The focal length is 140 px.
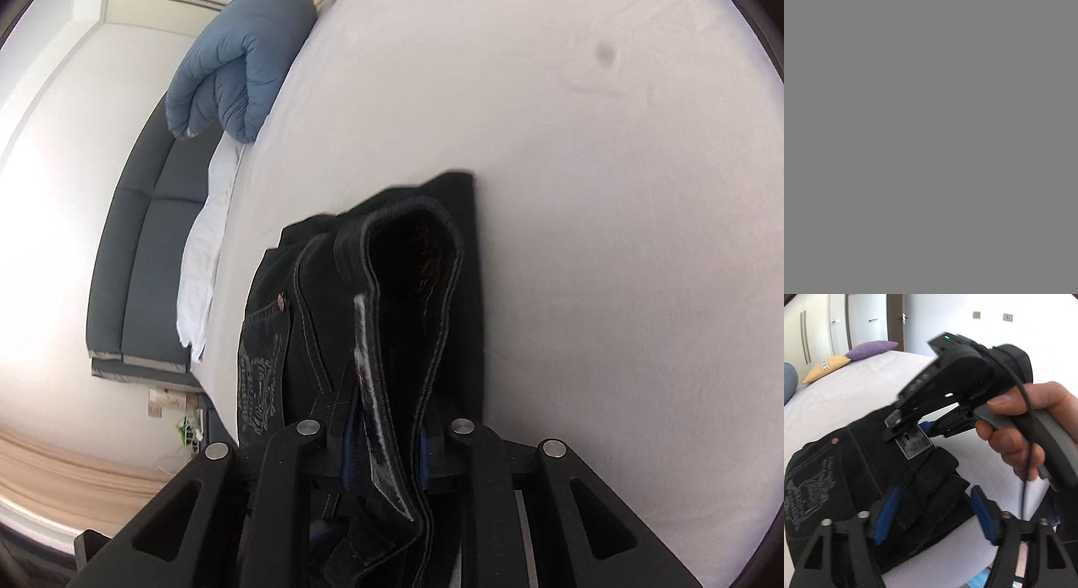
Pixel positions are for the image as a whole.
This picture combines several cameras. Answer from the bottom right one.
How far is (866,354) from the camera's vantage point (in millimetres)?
890

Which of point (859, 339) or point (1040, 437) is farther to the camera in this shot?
point (859, 339)

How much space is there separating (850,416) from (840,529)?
1.201ft

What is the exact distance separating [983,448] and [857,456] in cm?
25.5

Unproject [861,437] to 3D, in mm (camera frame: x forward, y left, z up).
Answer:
(228, 125, 7)

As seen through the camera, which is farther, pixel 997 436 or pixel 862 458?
pixel 862 458

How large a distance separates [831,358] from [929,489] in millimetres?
1291

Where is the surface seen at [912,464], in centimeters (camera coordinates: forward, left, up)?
(19.8, 2.6, -3.4)

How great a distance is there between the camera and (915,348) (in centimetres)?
190.5

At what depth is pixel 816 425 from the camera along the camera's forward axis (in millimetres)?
340

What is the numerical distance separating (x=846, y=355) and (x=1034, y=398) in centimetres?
129.7

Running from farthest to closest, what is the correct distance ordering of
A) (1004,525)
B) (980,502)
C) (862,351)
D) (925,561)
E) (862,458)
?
(862,351), (862,458), (925,561), (980,502), (1004,525)

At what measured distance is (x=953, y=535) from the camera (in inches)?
6.80

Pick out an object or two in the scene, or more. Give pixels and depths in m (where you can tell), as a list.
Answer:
- purple pillow (871,348): 0.888 m
- white bed (844,400)
- yellow pillow (826,366)

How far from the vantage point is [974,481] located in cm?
23.9

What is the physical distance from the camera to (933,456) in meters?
0.204

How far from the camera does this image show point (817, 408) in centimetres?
40.2

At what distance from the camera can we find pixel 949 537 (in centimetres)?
17.0
